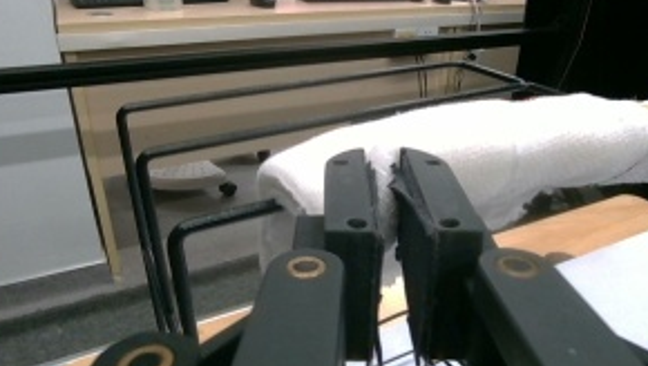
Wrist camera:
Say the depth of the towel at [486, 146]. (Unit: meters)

0.12 m

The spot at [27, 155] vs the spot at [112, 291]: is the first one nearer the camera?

yes

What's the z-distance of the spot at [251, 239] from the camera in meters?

1.64 m

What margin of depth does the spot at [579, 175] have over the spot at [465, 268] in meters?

0.08 m

